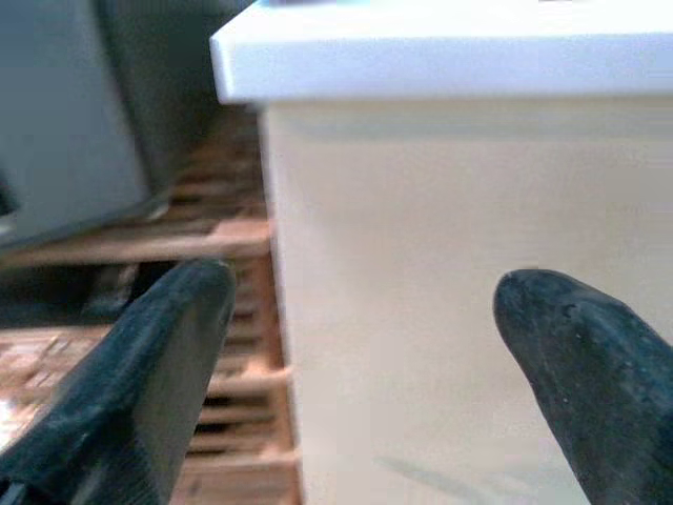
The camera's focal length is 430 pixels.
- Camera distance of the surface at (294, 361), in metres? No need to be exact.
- 0.41 m
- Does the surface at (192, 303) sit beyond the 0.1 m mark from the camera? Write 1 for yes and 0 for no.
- 0
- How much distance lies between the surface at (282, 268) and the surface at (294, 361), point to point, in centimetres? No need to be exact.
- 11 cm
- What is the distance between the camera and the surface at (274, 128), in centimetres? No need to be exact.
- 29 cm
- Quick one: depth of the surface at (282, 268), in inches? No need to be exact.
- 14 in
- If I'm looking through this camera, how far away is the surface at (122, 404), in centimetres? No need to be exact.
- 6 cm
